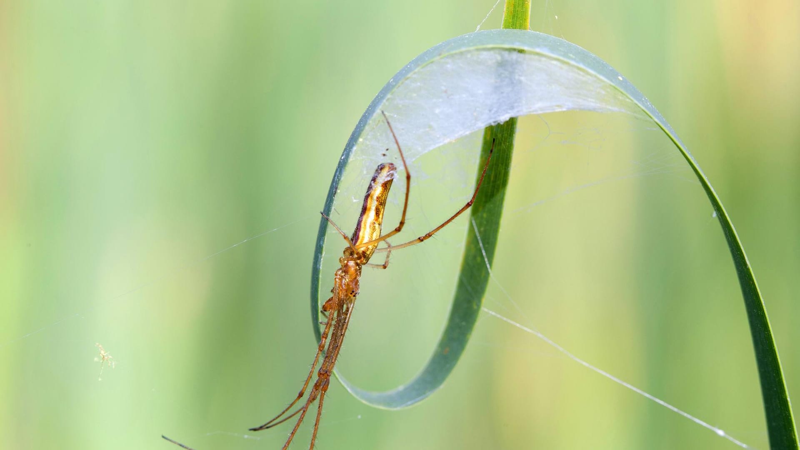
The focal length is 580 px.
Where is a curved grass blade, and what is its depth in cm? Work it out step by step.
Position in the image: (495, 98)
Edges: (399, 73), (795, 434)
Apparent size = √((795 − 399)² + (434 − 73)²) = 536 px
Physical size ≈ 3.6 cm
Distance from the camera = focal length × physical size ÷ apparent size = 580 × 3.6 ÷ 536 = 3.9 cm
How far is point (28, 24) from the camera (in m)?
0.05
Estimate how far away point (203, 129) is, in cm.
5.7
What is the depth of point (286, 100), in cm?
6.0
